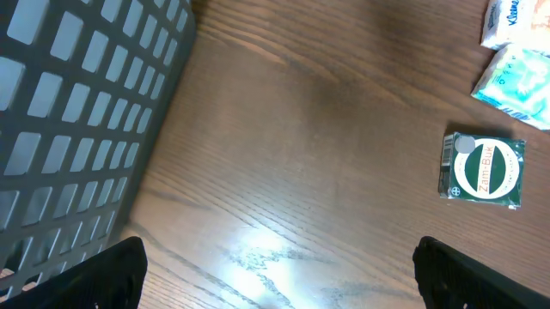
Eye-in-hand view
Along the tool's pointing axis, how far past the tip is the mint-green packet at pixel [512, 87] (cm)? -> 18.4 centimetres
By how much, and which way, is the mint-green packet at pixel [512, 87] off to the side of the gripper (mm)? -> 216 millimetres right
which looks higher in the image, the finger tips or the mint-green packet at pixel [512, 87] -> the mint-green packet at pixel [512, 87]
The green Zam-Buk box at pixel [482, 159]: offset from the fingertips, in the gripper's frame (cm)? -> 19.1 centimetres right, 4.4 centimetres down, 15.8 centimetres forward
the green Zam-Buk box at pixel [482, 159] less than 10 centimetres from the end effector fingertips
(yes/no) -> no
